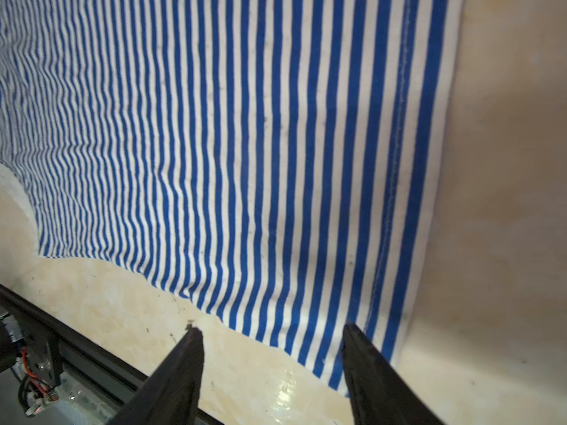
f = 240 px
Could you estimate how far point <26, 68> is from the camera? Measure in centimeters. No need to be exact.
about 20 centimeters
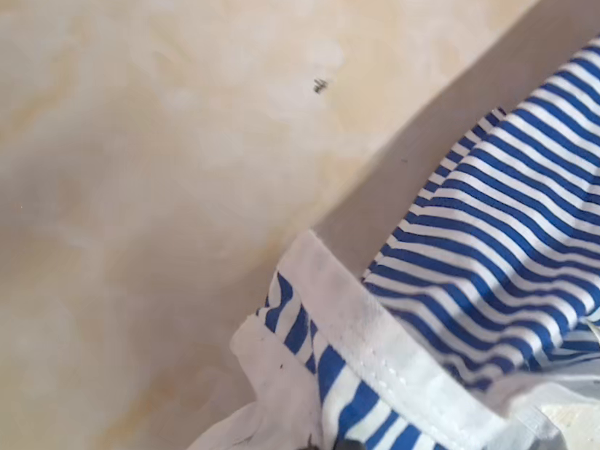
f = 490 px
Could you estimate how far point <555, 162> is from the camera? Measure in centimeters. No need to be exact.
about 24 centimeters
